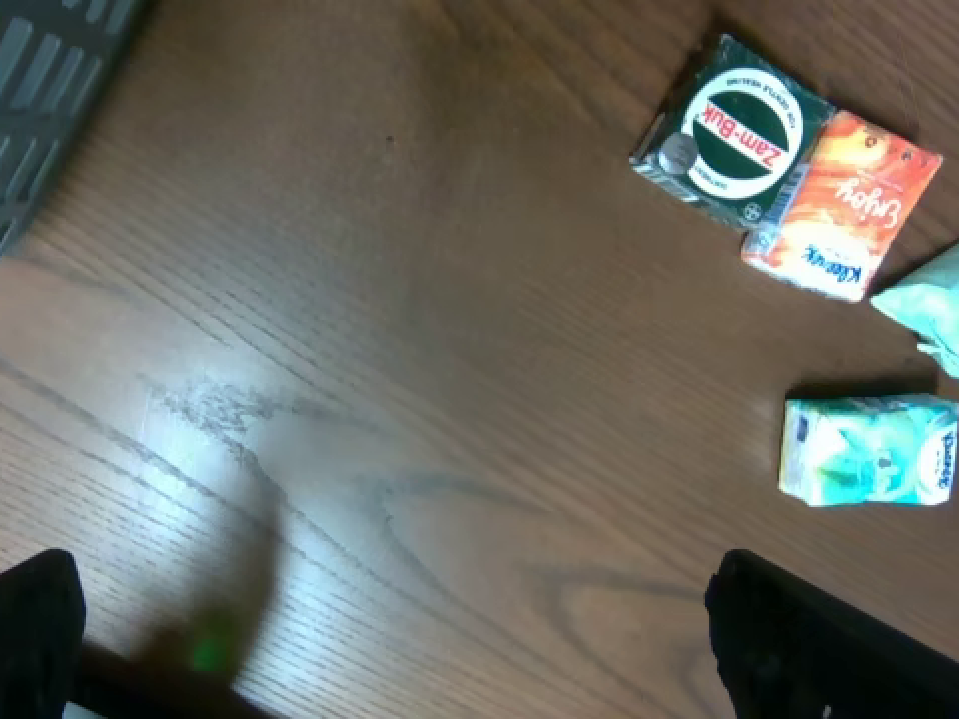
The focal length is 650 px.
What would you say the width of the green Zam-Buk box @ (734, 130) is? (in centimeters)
Maybe 7.0 centimeters.
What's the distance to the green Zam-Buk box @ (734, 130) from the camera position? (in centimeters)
I'd say 28.8 centimeters.
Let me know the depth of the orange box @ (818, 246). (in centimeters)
Looks like 29.5 centimeters.
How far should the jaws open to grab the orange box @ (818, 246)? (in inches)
Looks like 2.0 inches.
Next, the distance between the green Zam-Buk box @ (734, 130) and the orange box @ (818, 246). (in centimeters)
~6.7 centimeters
